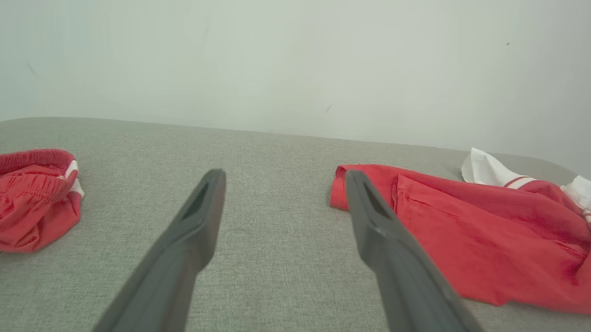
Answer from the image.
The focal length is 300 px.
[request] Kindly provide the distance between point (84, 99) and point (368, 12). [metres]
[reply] Approximately 0.598 m.
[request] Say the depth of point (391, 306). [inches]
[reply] Approximately 2.9 in.
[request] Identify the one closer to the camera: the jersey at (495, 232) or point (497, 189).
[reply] The jersey at (495, 232).
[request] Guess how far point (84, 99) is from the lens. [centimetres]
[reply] Approximately 56.8 cm.
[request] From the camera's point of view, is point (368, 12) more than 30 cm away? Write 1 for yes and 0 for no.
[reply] 1
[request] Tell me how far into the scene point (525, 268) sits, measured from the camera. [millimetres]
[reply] Approximately 262 mm.
